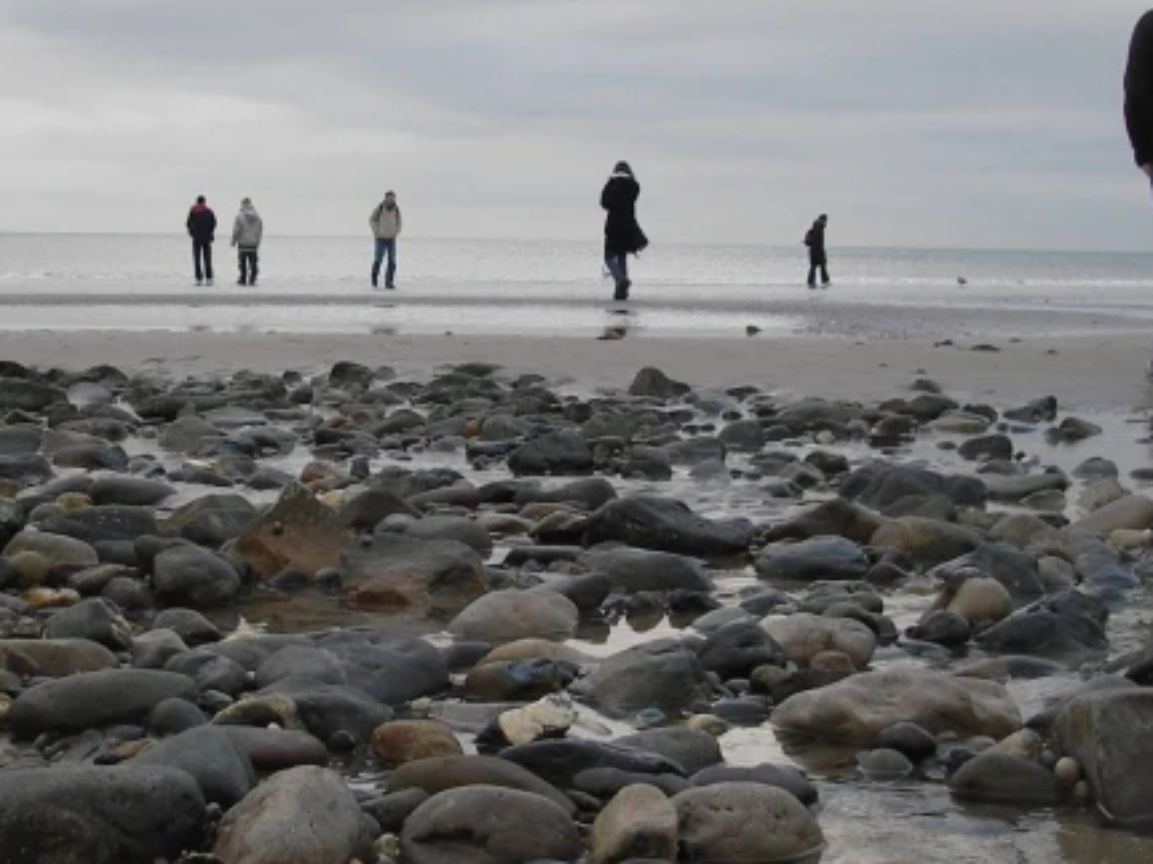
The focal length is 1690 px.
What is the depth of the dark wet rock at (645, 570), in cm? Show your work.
Edge pixels: (584, 569), (706, 570)
Real size ≈ 34.3 cm
Size in pixels = √((706 − 584)² + (570 − 569)²) = 122 px
Distance from the camera = focal length × real size ÷ size in pixels = 1690 × 34.3 ÷ 122 = 475.1 cm
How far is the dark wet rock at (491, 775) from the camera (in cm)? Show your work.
Edge pixels: (388, 777), (572, 801)
Real size ≈ 30.9 cm
Size in pixels = √((572 − 388)² + (801 − 777)²) = 186 px
Distance from the camera = focal length × real size ÷ size in pixels = 1690 × 30.9 ÷ 186 = 280.8 cm
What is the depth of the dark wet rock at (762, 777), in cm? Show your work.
Edge pixels: (692, 776), (818, 798)
Real size ≈ 21.8 cm
Size in pixels = √((818 − 692)² + (798 − 776)²) = 128 px
Distance from the camera = focal length × real size ÷ size in pixels = 1690 × 21.8 ÷ 128 = 287.8 cm
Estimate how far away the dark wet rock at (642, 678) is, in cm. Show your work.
Edge pixels: (575, 684), (707, 678)
Real size ≈ 27.5 cm
Size in pixels = √((707 − 575)² + (684 − 678)²) = 132 px
Distance from the camera = focal length × real size ÷ size in pixels = 1690 × 27.5 ÷ 132 = 352.1 cm
